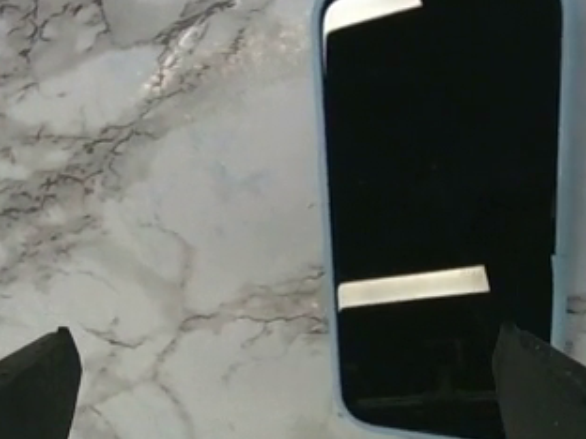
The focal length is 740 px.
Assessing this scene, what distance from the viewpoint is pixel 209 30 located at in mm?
251

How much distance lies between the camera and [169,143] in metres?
0.269

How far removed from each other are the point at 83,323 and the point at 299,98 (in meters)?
0.140

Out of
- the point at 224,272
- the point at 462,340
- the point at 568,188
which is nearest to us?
the point at 568,188

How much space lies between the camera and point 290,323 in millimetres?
269

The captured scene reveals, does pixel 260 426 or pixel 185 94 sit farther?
pixel 260 426

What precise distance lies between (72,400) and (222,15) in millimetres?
146

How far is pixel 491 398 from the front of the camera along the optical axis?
231 mm

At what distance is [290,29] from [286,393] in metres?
0.133

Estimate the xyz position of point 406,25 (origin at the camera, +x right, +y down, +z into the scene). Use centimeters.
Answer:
(3.2, -5.5, 21.1)

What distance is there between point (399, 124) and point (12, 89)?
16.0 centimetres

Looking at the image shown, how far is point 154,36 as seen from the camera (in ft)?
0.853

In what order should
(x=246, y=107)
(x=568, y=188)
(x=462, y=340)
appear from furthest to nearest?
1. (x=246, y=107)
2. (x=462, y=340)
3. (x=568, y=188)

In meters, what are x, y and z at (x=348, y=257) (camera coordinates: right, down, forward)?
(0.018, 0.013, 0.238)

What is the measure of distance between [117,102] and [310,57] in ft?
0.259

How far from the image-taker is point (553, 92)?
0.200 meters

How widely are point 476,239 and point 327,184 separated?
1.93 inches

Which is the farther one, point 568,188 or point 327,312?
point 327,312

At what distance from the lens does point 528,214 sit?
0.692ft

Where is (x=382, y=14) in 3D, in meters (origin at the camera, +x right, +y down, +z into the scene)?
(0.026, -0.059, 0.213)

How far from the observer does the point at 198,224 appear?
27.4cm

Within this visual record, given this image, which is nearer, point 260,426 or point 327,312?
point 327,312

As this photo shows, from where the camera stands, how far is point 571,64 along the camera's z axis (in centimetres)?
20.6
